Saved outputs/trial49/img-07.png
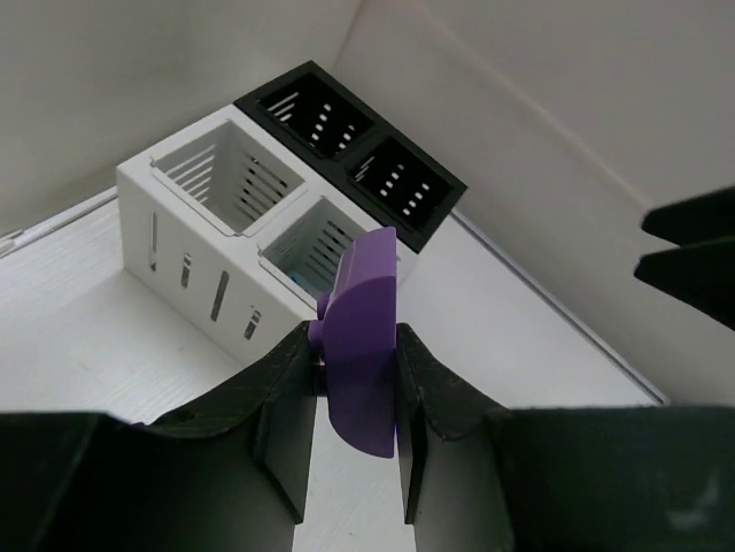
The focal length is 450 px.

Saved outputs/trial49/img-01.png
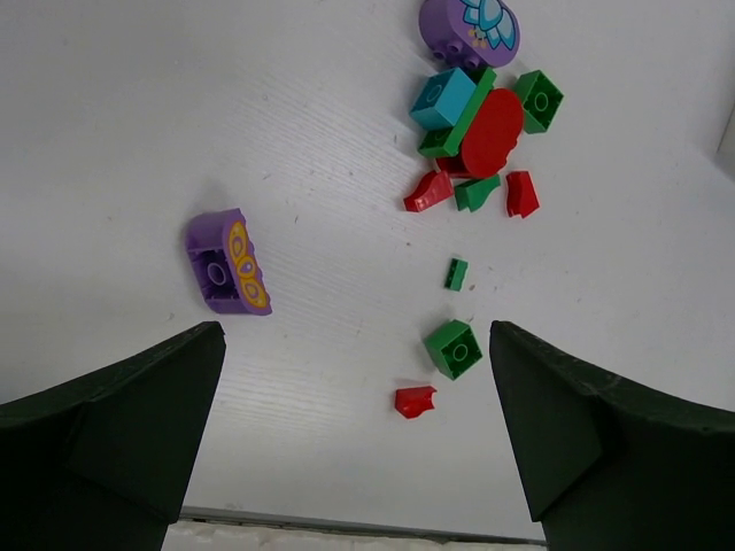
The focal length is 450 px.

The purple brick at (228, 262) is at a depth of 238 millimetres.
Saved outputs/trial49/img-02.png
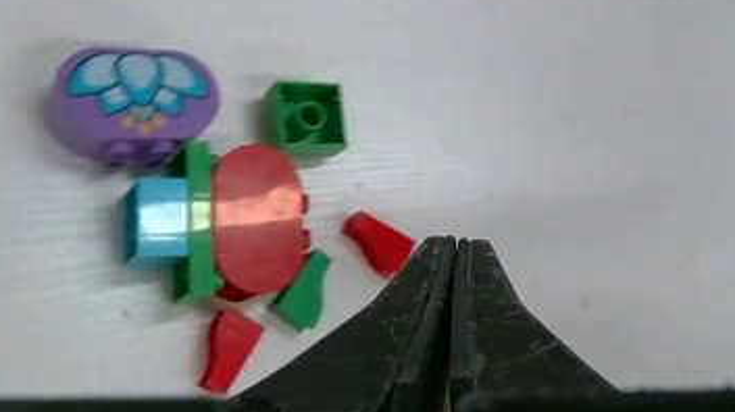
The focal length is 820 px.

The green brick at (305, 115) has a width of 37 millimetres.
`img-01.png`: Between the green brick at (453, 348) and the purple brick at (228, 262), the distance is 180 millimetres.
